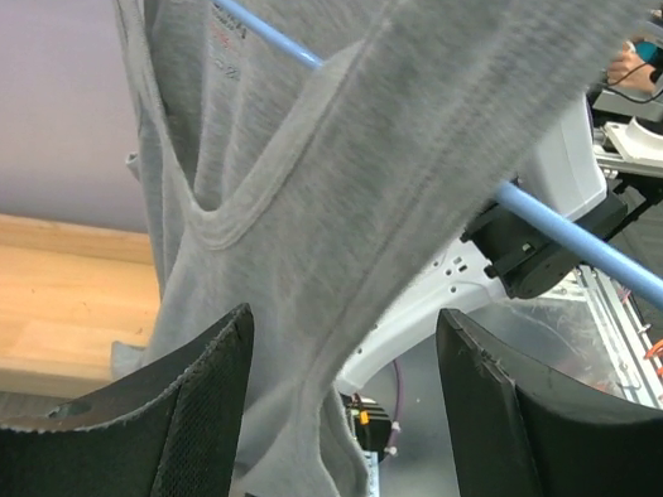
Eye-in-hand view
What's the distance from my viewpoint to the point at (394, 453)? 59.4 cm
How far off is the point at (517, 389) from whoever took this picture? 8.3 cm
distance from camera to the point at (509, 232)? 44.0 cm
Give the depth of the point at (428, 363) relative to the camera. 69.7 cm
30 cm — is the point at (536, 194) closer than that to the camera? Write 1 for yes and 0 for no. 0
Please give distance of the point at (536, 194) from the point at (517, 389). 37.0 cm
